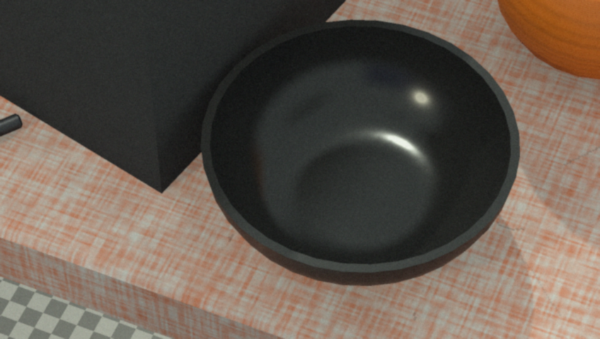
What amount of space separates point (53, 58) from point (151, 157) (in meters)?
0.05

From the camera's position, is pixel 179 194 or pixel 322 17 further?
pixel 322 17

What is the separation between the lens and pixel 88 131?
0.64m

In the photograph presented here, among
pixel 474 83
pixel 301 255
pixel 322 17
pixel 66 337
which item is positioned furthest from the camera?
pixel 66 337

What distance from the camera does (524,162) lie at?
2.120 ft

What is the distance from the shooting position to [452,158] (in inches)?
25.07

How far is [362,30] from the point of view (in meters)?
0.64

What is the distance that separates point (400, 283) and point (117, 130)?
0.11 meters

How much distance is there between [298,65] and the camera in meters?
0.64

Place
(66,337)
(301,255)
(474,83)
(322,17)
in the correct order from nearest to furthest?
(301,255) → (474,83) → (322,17) → (66,337)

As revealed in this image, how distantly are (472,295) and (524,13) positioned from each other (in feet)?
0.32

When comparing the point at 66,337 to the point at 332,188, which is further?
the point at 66,337

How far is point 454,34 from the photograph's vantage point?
0.68 metres

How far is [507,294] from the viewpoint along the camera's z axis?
614 mm

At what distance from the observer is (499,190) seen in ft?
1.99

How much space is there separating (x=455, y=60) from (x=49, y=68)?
0.446ft

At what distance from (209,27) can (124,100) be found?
3.6cm

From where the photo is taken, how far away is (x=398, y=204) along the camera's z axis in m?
0.63

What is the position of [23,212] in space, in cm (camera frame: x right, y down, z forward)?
(-9.3, 1.5, 63.4)

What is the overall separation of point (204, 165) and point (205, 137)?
0.01 metres

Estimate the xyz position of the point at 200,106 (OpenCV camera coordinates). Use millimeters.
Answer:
(-33, -21, 630)

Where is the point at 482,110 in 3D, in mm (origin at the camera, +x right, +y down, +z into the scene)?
(61, -20, 629)
